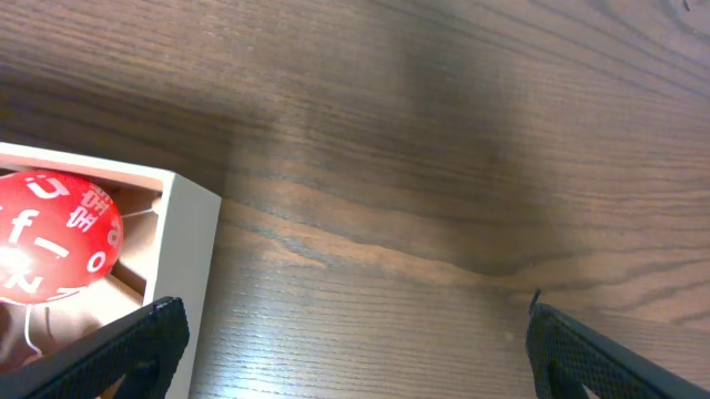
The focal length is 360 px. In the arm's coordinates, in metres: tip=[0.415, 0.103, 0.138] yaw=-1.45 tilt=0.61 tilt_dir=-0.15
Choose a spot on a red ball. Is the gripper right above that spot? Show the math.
Red ball: pixel (60, 215)
Spot straight below the gripper: (312, 285)
Offset right in the picture ≈ -0.113 m
Offset up in the picture ≈ 0.036 m
Picture right, in the arm's axes = (cos(yaw), sin(yaw)) = (cos(-1.45), sin(-1.45)) = (0.121, -0.993)
Picture up, in the arm's axes = (-sin(yaw), cos(yaw)) = (0.993, 0.121)
Move = offset right × picture right + offset up × picture up = -0.113 × (0.121, -0.993) + 0.036 × (0.993, 0.121) = (0.022, 0.117) m
Target = tip + move = (0.415, 0.103) + (0.022, 0.117) = (0.437, 0.220) m
Distance to move = √(0.022² + 0.117²) = 0.119 m
Lined up (within 0.02 m)? 0.119 ≥ 0.02, so no
